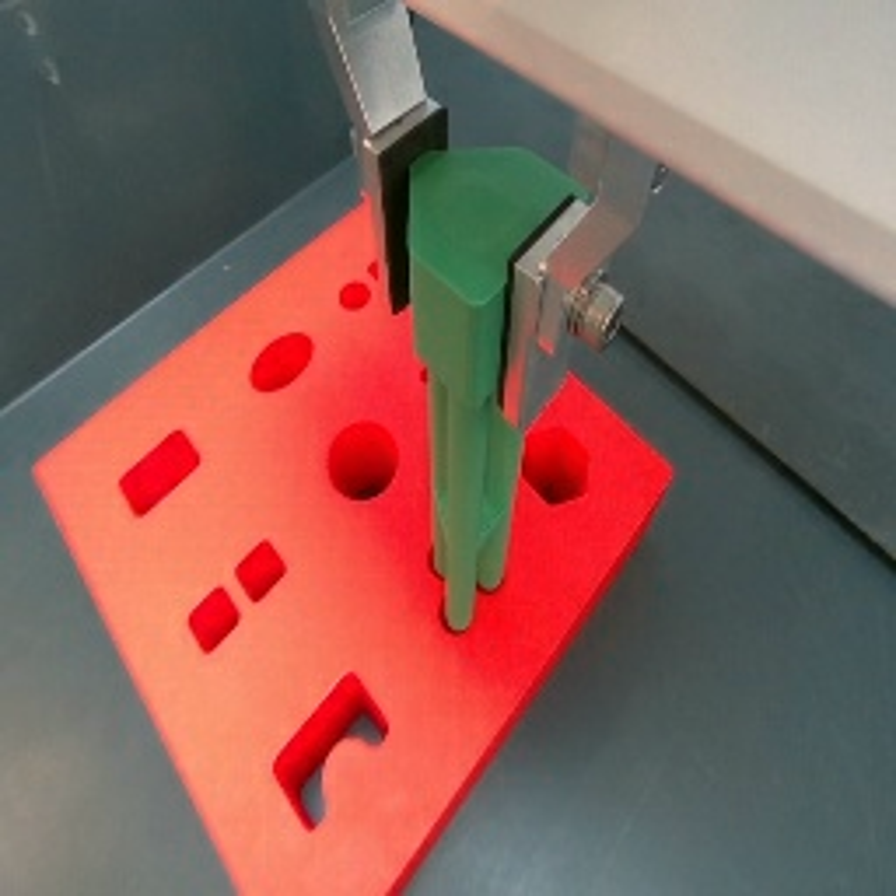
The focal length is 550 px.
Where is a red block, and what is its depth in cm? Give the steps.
Location: (302, 519)
Edge pixels: (110, 405), (512, 716)
Apparent size = √((512 - 110)² + (716 - 405)²) = 508 px
Physical size ≈ 23.3 cm
Depth = focal length × physical size / apparent size = 550 × 23.3 / 508 = 25.2 cm
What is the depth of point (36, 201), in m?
0.32
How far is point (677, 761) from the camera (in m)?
0.26
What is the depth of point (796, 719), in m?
0.27
